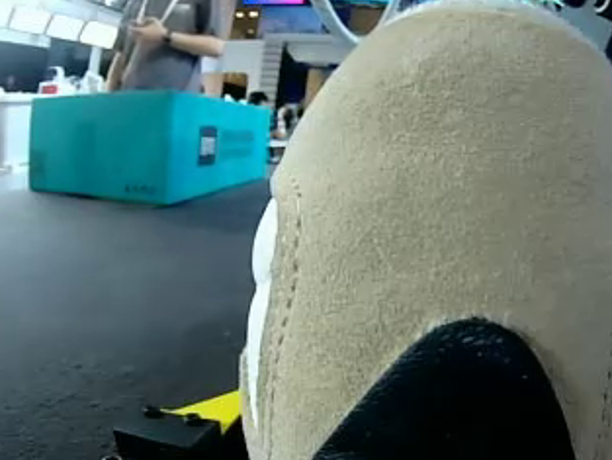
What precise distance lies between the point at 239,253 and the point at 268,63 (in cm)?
731.9

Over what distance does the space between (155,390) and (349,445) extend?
0.131 meters

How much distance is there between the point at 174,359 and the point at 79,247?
0.664 ft

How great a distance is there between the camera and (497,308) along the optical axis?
51mm

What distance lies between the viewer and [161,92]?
46.7cm

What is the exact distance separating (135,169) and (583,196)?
0.524 metres

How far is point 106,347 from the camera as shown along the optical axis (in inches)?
7.22

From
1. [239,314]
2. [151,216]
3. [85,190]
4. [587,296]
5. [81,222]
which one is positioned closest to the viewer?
[587,296]

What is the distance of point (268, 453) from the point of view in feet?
0.198

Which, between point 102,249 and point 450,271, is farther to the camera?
point 102,249

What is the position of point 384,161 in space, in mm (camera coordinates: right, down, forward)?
(11, -10, 57)

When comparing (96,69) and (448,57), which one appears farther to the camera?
(96,69)

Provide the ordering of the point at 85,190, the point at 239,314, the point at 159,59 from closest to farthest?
the point at 239,314
the point at 85,190
the point at 159,59

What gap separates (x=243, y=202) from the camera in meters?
0.564

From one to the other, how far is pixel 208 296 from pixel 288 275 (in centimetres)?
20.4

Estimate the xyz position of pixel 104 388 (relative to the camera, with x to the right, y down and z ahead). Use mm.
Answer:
(-89, 63, 151)

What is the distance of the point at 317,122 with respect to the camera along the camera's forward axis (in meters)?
0.063

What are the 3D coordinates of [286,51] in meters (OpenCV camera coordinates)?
(-0.501, -3.209, 7.119)

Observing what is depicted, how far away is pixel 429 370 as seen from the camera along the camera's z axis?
4.9 cm

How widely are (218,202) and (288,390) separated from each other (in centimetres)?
50.5

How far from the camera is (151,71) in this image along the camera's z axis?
1438 millimetres

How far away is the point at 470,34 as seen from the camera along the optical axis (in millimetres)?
53

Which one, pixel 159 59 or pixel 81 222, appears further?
pixel 159 59
